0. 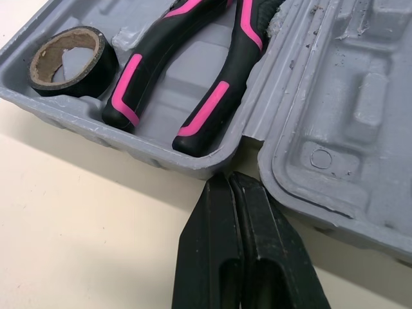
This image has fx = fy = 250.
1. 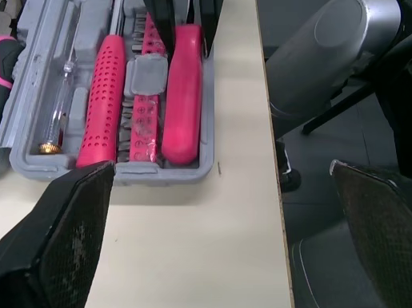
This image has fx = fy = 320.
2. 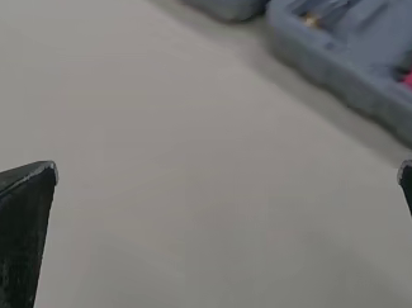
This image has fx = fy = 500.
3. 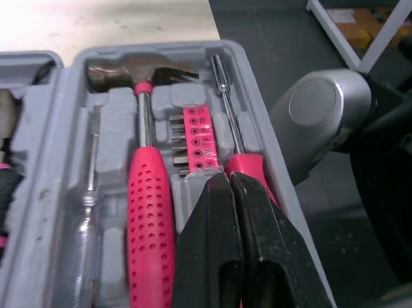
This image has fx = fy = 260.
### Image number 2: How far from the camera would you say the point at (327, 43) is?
220 mm.

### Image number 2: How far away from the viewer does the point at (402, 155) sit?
209 mm.

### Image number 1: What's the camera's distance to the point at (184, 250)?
181 mm.

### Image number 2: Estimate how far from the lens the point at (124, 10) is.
253 mm.

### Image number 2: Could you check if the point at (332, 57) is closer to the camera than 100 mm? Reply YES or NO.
NO.

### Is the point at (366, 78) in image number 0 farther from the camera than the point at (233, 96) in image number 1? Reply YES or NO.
NO.

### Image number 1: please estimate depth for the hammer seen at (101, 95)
198 mm.

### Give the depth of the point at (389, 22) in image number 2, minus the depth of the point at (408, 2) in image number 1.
-64 mm.

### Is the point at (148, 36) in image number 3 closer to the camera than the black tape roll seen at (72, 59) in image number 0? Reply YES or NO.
NO.

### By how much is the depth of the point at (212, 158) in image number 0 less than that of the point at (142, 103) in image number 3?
80 mm.

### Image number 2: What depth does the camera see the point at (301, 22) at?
225 mm.

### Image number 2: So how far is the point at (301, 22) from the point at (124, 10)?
90 mm.

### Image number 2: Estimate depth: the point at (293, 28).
222 mm.

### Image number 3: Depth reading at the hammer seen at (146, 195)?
125 mm.

